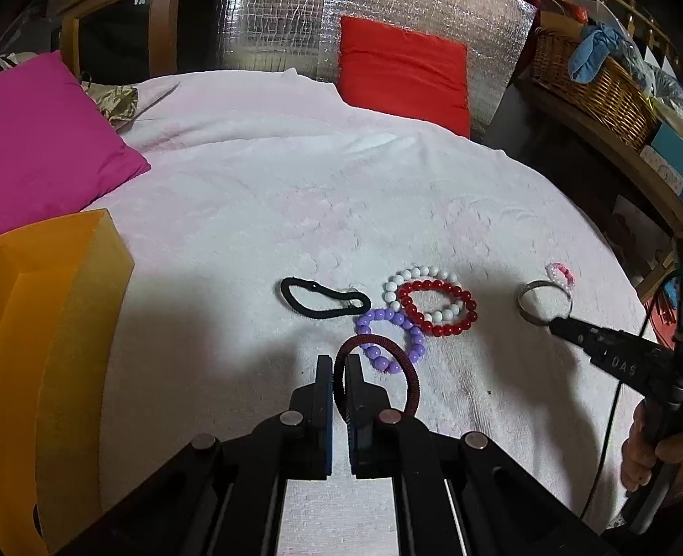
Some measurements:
Input: The white blanket at (288, 196) vs the point at (531, 88): is the first one nearer the camera? (Y/N)
Output: Y
Input: Give me the range from the camera to the red cushion at (402, 73).
Output: 0.598m
Input: What's the z-distance of the point at (207, 248) from the camera?
Output: 0.216m
Input: what is distance of the point at (128, 410) to the camera
Output: 0.122m
Input: what is distance between the red cushion at (402, 73) and the white blanket at (288, 196)
Output: 0.611m
